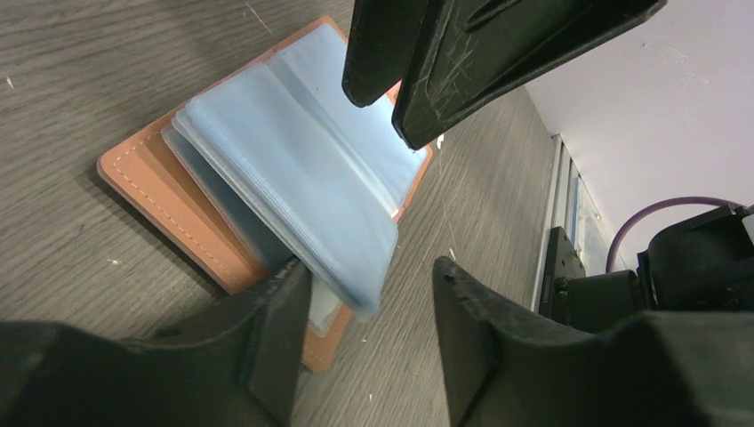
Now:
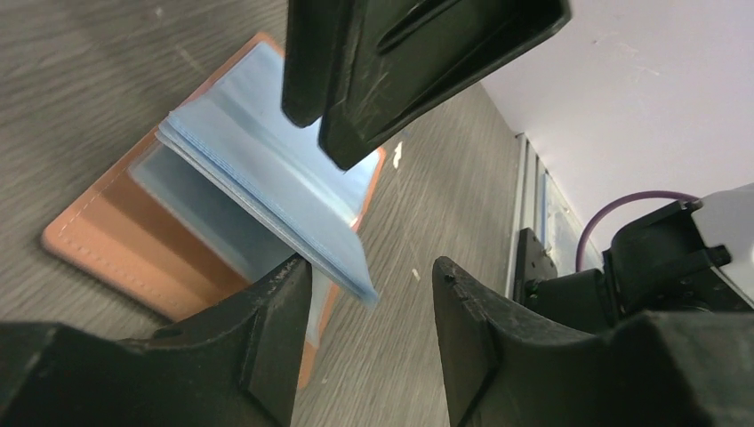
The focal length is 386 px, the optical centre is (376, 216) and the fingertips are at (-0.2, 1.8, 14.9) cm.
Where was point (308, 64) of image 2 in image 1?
[377, 41]
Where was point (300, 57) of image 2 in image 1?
[370, 31]
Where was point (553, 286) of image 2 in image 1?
[583, 284]
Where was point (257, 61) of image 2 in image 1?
[318, 41]
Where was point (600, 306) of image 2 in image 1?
[633, 307]
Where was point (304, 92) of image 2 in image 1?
[368, 71]
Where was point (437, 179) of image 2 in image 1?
[476, 166]
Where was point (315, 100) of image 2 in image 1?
[378, 80]
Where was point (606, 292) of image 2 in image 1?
[641, 293]
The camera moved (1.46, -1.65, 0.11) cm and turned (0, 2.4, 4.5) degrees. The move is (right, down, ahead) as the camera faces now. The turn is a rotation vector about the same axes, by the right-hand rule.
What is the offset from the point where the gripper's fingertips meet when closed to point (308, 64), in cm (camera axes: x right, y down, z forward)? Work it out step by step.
In image 1: (377, 41)
Lens distortion: small
With the camera's turn undone = (377, 41) rotated by (0, -2.4, -4.5) degrees = (347, 42)
Parallax in x = 347 - 308 = 39 px
Pixels from centre = 347 - 376 = -29 px
Depth = (focal length * move right - pixels from centre * move ahead) / parallax = (386 * 1.46 - (-29) * 0.11) / 39 = (563.56 - (-3.19)) / 39 = 566.75 / 39 = 14.5 cm
Right of the camera = (x - centre x) * depth / focal length = (308 - 376) * 14.5 / 386 = -2.6 cm
Down from the camera = (y - centre y) * depth / focal length = (64 - 216) * 14.5 / 386 = -5.7 cm
Offset = (right, down, depth) - fingertips = (-2.6, -5.7, 14.5) - (-0.2, 1.8, 14.9) = (-2.4, -7.5, -0.4) cm
If I closed now, would that point be between the fingertips? no
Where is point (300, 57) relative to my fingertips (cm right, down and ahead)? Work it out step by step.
In image 1: (370, 31)
Lens distortion: small
With the camera's turn undone = (370, 31) rotated by (0, -2.4, -4.5) degrees = (339, 32)
Parallax in x = 339 - 300 = 39 px
Pixels from centre = 339 - 376 = -37 px
Depth = (focal length * move right - pixels from centre * move ahead) / parallax = (386 * 1.46 - (-37) * 0.11) / 39 = (563.56 - (-4.07)) / 39 = 567.63 / 39 = 14.6 cm
Right of the camera = (x - centre x) * depth / focal length = (300 - 376) * 14.6 / 386 = -2.9 cm
Down from the camera = (y - centre y) * depth / focal length = (57 - 216) * 14.6 / 386 = -6.0 cm
Offset = (right, down, depth) - fingertips = (-2.9, -6.0, 14.6) - (-0.2, 1.8, 14.9) = (-2.7, -7.8, -0.3) cm
If I closed now, would that point be between the fingertips? no
